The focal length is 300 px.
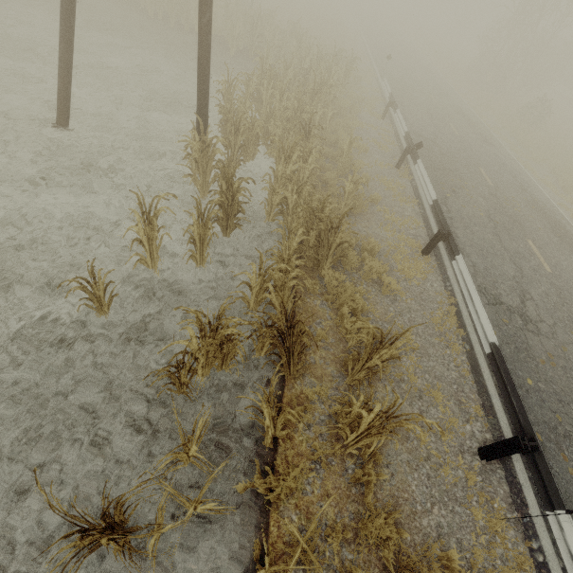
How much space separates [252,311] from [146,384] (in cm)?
223

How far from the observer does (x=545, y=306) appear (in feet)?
25.7

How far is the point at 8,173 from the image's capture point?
6888 millimetres

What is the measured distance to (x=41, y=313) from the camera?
5096 millimetres

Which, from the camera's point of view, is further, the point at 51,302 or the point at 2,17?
the point at 2,17

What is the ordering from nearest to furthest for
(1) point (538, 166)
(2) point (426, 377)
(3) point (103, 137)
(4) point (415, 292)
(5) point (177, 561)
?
1. (5) point (177, 561)
2. (2) point (426, 377)
3. (4) point (415, 292)
4. (3) point (103, 137)
5. (1) point (538, 166)

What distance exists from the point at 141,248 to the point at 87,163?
3324 millimetres

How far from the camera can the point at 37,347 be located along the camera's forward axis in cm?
475

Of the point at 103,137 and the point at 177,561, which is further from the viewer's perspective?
the point at 103,137

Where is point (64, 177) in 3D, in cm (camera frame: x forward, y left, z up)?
(725, 521, 256)

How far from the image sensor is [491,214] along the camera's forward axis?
10.6m

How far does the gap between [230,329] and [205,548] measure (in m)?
2.67

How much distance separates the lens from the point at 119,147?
853 cm

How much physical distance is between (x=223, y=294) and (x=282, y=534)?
13.1 feet

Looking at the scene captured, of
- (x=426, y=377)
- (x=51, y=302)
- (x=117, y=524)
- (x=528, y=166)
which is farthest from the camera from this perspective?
(x=528, y=166)

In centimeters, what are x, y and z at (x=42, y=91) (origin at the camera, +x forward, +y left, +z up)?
(933, 739, 591)

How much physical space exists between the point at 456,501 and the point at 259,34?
20197mm

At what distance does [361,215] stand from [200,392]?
258 inches

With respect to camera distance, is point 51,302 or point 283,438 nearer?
point 283,438

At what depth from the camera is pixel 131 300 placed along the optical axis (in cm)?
561

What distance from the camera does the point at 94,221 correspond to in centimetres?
662

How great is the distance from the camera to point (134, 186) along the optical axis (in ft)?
25.1
